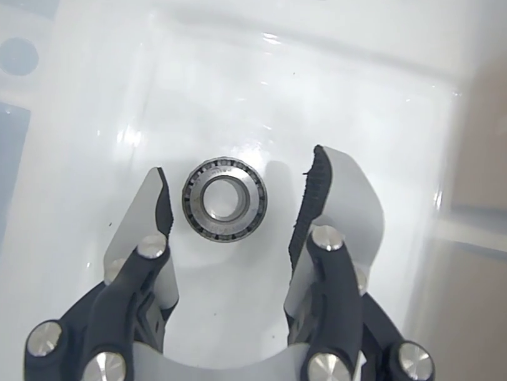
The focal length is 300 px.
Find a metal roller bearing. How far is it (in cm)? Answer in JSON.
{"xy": [225, 199], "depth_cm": 13.9}
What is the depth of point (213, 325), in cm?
14.7
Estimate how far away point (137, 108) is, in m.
0.147
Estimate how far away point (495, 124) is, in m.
0.134
